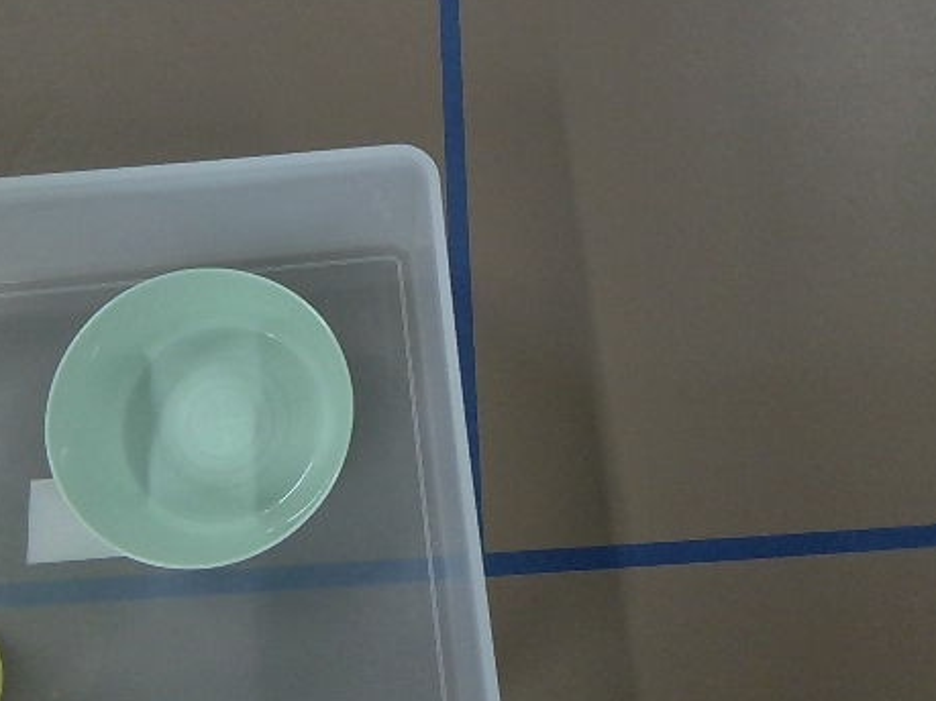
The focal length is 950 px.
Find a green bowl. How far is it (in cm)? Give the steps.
Position in the image: (198, 398)
Edge pixels: (198, 270), (198, 567)
Span in the image = 567 - 270 = 297 px
Physical span ≈ 12.2 cm
Depth = focal length × physical span / span in the image = 950 × 12.2 / 297 = 39.0 cm
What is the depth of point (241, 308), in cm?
42.2
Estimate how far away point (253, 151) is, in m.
0.457
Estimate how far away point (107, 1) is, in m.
0.469
